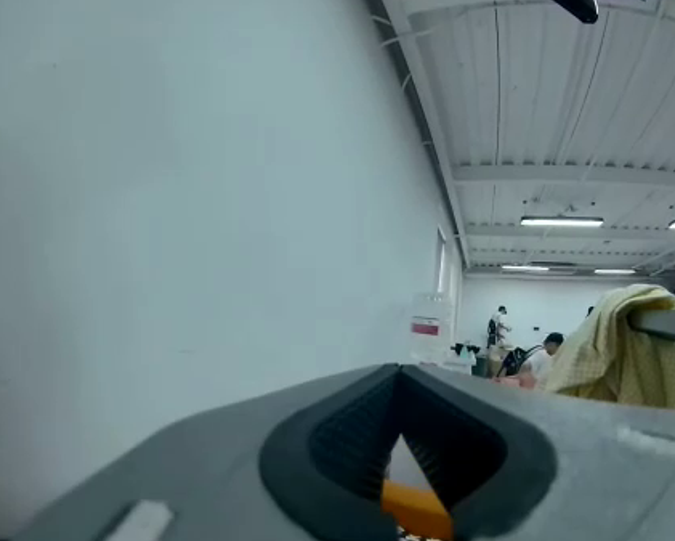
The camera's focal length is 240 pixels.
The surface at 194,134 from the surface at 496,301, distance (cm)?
Approximately 524.2 cm.
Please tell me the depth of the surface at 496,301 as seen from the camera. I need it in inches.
Approximately 166.8 in.
